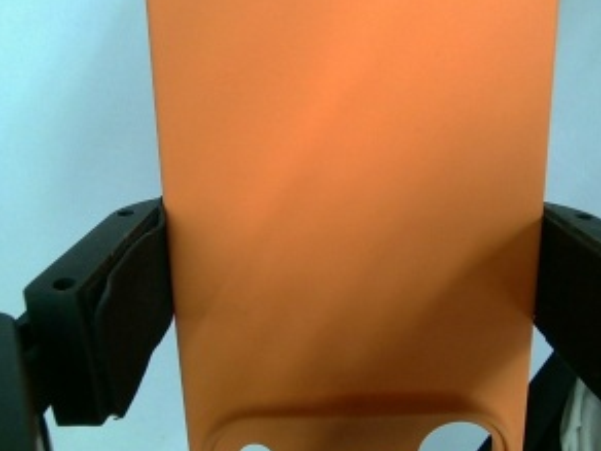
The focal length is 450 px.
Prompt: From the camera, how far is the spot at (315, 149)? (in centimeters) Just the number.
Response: 7.9

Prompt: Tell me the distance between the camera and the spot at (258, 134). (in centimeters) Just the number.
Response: 7.9

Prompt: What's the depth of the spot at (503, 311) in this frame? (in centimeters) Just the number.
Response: 8.4

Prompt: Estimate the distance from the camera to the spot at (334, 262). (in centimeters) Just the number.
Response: 8.3

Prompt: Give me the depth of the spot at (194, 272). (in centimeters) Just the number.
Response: 8.4

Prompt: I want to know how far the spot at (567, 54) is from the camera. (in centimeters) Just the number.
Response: 19.4

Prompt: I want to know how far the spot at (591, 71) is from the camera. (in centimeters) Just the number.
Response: 19.5

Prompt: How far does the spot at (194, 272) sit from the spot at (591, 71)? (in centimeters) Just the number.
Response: 20.4

